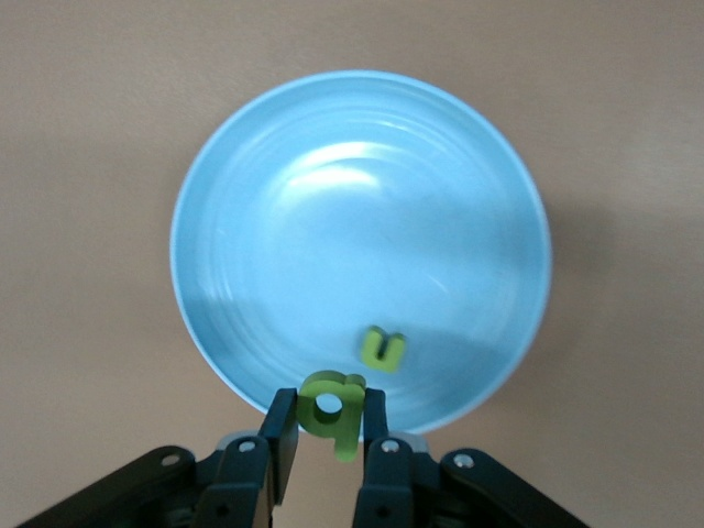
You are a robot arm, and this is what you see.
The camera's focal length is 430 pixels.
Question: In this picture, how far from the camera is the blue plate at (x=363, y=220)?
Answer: Roughly 23.8 cm.

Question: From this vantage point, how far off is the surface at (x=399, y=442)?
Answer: Roughly 11.9 cm.

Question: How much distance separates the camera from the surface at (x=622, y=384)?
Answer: Roughly 25.0 cm.

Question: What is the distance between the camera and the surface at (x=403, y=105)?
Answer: Roughly 21.2 cm.

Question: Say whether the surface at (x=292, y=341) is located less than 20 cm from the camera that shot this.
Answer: Nope.

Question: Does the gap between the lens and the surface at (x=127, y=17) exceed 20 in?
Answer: Nope.

